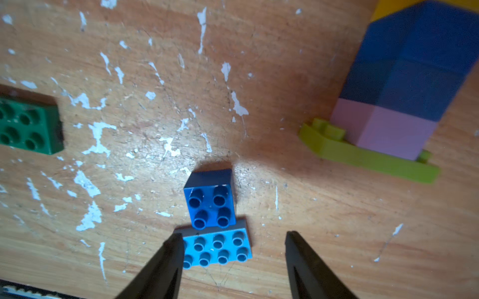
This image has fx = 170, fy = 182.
Is the blue brick located at (208, 187) located at the right of the gripper, in this picture?
=> no
How far forward of the tool tip is the blue brick located at (208, 187), along the tool axis? (Unit: centimetres)
=> approx. 2.4 cm
